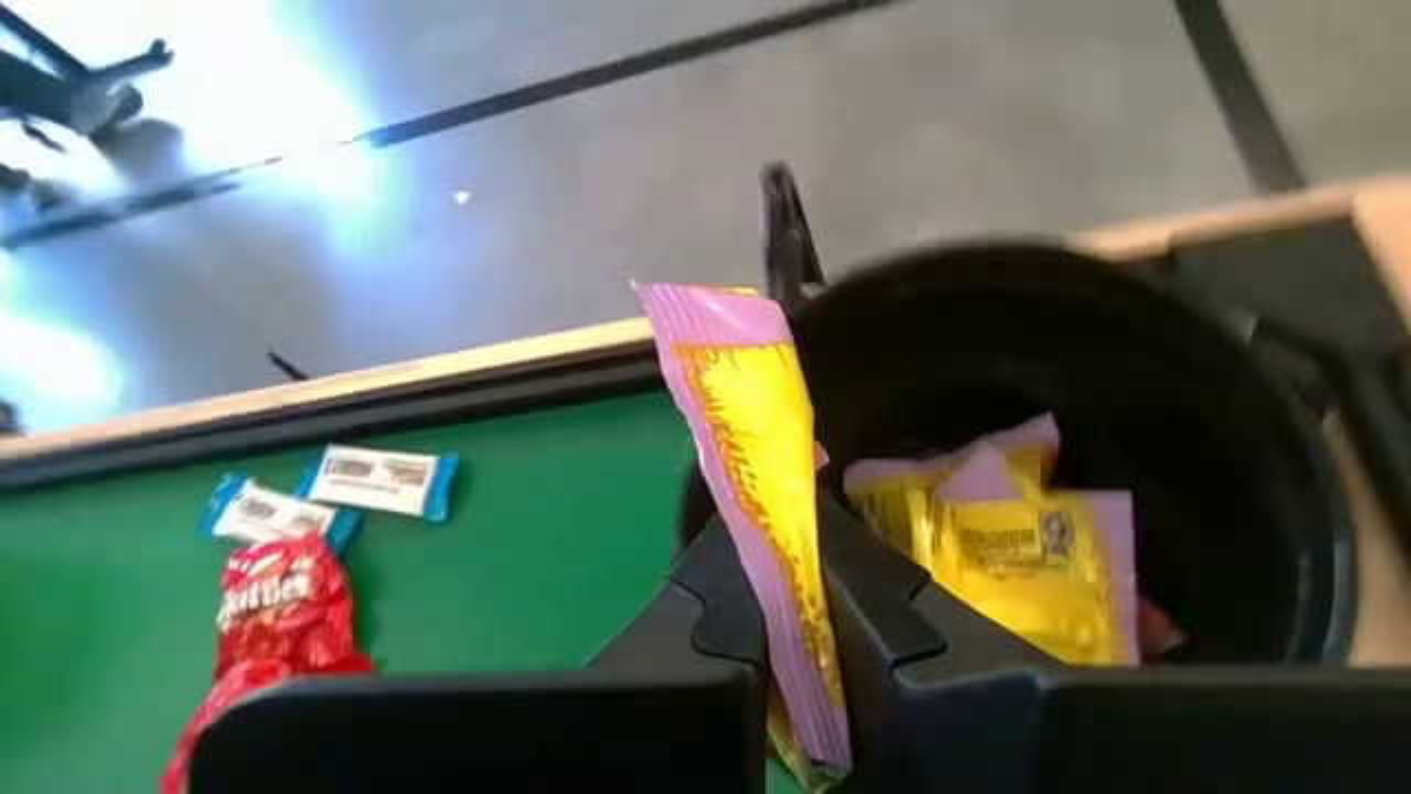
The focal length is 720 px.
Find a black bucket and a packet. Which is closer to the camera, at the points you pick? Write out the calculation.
Black bucket: pixel (973, 338), depth ≈ 23.0 cm
Packet: pixel (364, 477), depth ≈ 36.0 cm
Compare the depths: 23.0 < 36.0
Closer: black bucket
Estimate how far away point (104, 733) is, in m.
0.353
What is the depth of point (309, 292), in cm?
181.0
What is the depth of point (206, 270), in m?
1.986
